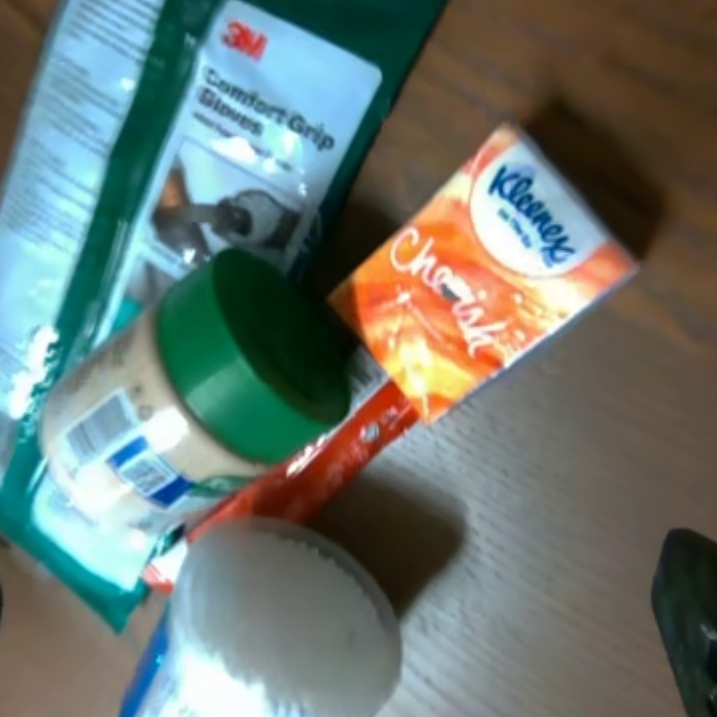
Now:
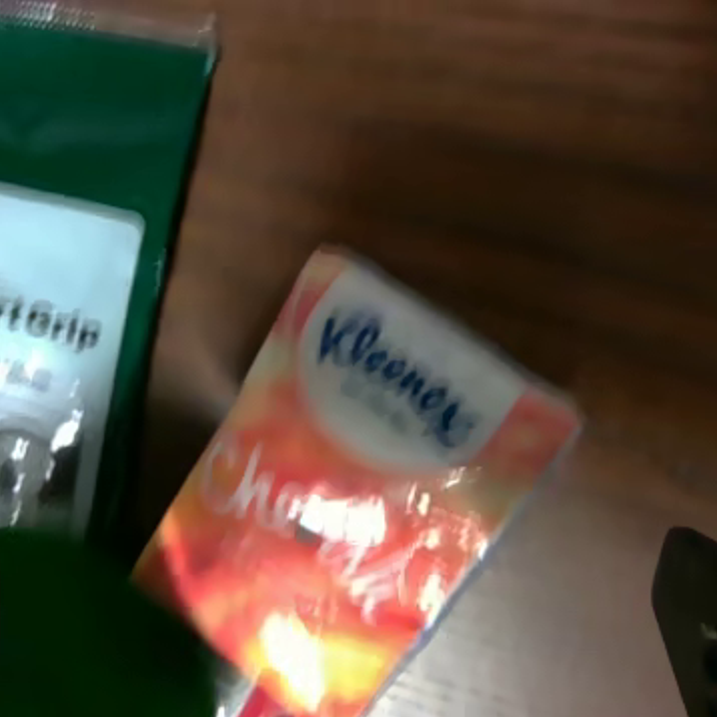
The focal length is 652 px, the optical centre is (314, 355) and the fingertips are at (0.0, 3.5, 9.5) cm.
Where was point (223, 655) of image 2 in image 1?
[374, 355]
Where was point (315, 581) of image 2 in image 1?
[446, 324]
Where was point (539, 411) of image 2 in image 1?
[614, 254]
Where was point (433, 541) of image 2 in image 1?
[524, 318]
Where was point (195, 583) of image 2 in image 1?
[370, 310]
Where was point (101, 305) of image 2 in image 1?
[339, 124]
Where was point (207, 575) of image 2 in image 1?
[380, 306]
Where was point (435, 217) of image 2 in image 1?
[589, 117]
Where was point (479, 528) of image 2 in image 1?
[553, 317]
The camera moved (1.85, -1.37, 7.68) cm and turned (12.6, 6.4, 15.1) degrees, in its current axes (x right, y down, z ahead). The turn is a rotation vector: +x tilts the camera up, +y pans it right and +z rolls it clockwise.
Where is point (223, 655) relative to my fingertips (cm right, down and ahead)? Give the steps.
In image 1: (374, 355)
Lens distortion: small
Without the rotation = (374, 355) rotated by (-12.6, -6.4, -15.1) degrees = (319, 492)
Disparity in y = 492 - 655 = -163 px
Pixels from centre = 492 - 355 = 137 px
Depth = (focal length · move down - pixels from centre · move ahead) / disparity = (652 · (-1.37) - 137 · 7.68) / (-163) = (-893.24 - 1052.16) / (-163) = -1945.4 / (-163) = 11.9 cm
Right of the camera = (x - centre x) · depth / focal length = (223 - 314) · 11.9 / 652 = -1.7 cm
Down from the camera = (y - centre y) · depth / focal length = (655 - 355) · 11.9 / 652 = 5.5 cm
From the fingertips = (right, down, depth) - fingertips = (-1.7, 5.5, 11.9) - (0.0, 3.5, 9.5) = (-1.7, 2.0, 2.4) cm
Between the fingers? no
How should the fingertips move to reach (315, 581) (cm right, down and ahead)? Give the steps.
In image 1: (446, 324)
Lens distortion: small
Without the rotation = (446, 324) rotated by (-12.6, -6.4, -15.1) degrees = (379, 443)
Disparity in y = 443 - 581 = -138 px
Pixels from centre = 443 - 355 = 88 px
Depth = (focal length · move down - pixels from centre · move ahead) / disparity = (652 · (-1.37) - 88 · 7.68) / (-138) = (-893.24 - 675.84) / (-138) = -1569.08 / (-138) = 11.4 cm
Right of the camera = (x - centre x) · depth / focal length = (315 - 314) · 11.4 / 652 = 0.0 cm
Down from the camera = (y - centre y) · depth / focal length = (581 - 355) · 11.4 / 652 = 4.0 cm
From the fingertips = (right, down, depth) - fingertips = (0.0, 4.0, 11.4) - (0.0, 3.5, 9.5) = (0.0, 0.5, 1.9) cm
Between the fingers? no
